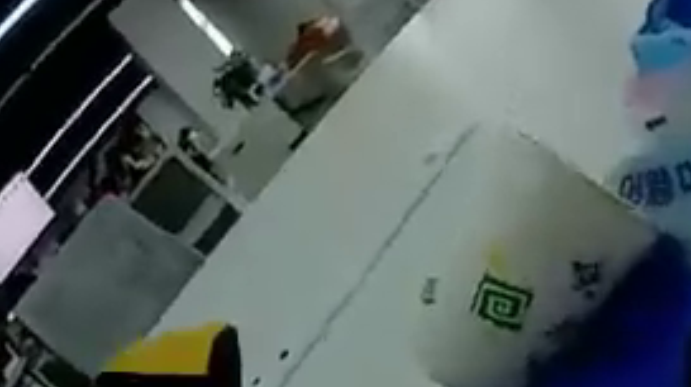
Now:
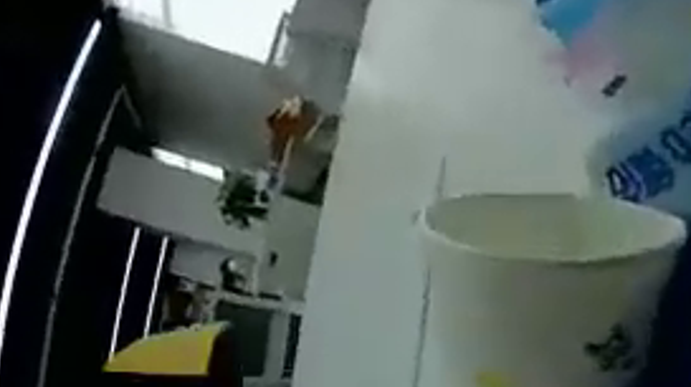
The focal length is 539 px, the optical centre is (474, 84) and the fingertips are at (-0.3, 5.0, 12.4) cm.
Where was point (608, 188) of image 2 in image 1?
[618, 189]
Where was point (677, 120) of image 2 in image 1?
out of view
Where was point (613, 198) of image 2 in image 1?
[620, 196]
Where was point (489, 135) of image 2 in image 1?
[526, 121]
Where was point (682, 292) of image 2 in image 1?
[639, 278]
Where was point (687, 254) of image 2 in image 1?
[655, 253]
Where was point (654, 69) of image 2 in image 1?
out of view
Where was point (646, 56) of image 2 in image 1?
out of view
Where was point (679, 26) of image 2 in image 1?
out of view
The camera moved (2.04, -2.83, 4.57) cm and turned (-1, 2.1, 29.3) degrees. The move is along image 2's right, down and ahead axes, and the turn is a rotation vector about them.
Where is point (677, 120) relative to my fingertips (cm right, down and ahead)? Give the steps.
Match in image 1: out of view, so can't triangulate
Depth by eye ≈ 14.6 cm
Right of the camera ≈ 5.8 cm
Down from the camera ≈ 1.0 cm
From the fingertips = (right, down, depth) - fingertips = (5.8, 1.0, 14.6) - (-0.3, 5.0, 12.4) = (6.1, -4.0, 2.2) cm
Would closing now pinch that exact spot? no
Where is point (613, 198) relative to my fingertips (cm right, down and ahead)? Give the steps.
Match in image 1: (620, 196)
Lens distortion: small
Corrected for the turn = (620, 196) rotated by (1, -2.1, -29.3) degrees = (633, 106)
Disparity in y = 106 - 198 = -92 px
Pixels from centre = 106 - 84 = 22 px
Depth = (focal length × move down - pixels from centre × move ahead) / disparity = (539 × (-2.83) - 22 × 4.57) / (-92) = (-1525.37 - 100.54) / (-92) = -1625.91 / (-92) = 17.7 cm
Right of the camera ≈ 4.8 cm
Down from the camera ≈ 3.9 cm
From the fingertips = (right, down, depth) - fingertips = (4.8, 3.9, 17.7) - (-0.3, 5.0, 12.4) = (5.1, -1.1, 5.3) cm
Would closing now pinch that exact spot? no
